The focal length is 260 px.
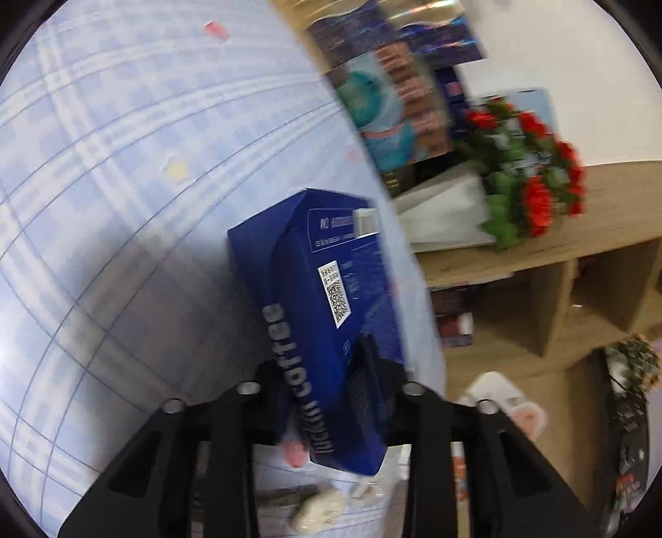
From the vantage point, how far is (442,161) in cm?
51.1

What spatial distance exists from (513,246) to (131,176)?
58.6 centimetres

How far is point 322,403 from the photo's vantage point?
0.094 metres

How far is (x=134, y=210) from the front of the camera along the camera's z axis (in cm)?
7.9

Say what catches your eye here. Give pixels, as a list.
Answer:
- checked tablecloth [103, 207]

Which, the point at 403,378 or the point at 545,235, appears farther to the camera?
the point at 545,235

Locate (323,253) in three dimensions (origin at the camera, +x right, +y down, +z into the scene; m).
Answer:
(-0.002, -0.009, 0.105)

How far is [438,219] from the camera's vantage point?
0.430 meters

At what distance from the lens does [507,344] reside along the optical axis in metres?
0.671

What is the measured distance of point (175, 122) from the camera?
9.6 centimetres

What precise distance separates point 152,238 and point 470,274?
0.517 m

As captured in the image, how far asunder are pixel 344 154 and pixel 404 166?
0.148m

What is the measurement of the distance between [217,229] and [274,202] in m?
0.051

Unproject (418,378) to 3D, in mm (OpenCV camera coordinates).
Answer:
(153, 177, 394)

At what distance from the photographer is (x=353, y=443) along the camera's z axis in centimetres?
9.7

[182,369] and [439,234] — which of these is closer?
[182,369]

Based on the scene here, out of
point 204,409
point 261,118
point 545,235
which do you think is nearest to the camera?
point 204,409

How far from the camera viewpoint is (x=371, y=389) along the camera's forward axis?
0.084m
